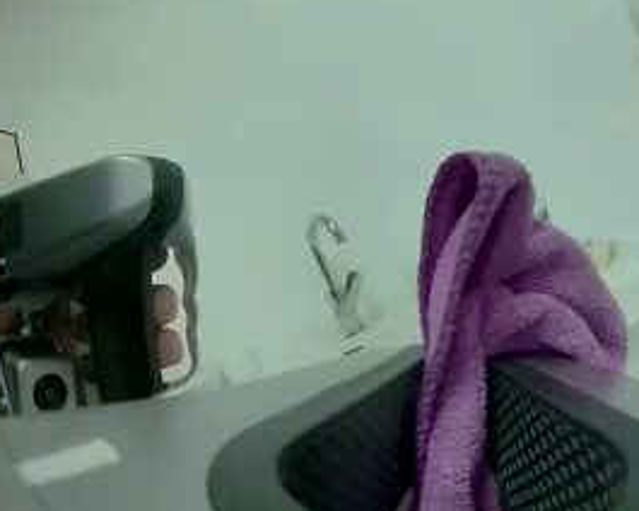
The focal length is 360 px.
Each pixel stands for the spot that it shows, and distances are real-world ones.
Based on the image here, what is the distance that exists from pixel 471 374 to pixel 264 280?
3.040 feet

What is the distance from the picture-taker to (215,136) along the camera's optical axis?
1.038 metres

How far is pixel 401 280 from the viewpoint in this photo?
879 mm

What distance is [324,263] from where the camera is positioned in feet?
3.045

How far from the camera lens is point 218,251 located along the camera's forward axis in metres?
1.046

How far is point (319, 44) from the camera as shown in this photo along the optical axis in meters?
0.919

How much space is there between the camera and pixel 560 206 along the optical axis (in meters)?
0.727

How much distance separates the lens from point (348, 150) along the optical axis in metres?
0.902

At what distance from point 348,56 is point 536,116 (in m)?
0.524

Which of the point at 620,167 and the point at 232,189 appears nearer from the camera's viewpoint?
the point at 620,167

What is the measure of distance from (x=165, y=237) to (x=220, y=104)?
3.192 feet

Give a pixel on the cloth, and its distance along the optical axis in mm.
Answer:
(493, 288), 89 mm

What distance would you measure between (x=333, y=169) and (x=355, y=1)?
48.6 centimetres

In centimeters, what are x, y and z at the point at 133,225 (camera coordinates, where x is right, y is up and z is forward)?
(-7.8, 1.0, 16.0)

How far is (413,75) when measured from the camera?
83.3cm

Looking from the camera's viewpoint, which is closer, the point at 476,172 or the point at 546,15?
the point at 476,172

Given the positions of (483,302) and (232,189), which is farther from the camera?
(232,189)

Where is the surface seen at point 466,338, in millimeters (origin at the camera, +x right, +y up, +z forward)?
(36, -23, 91)
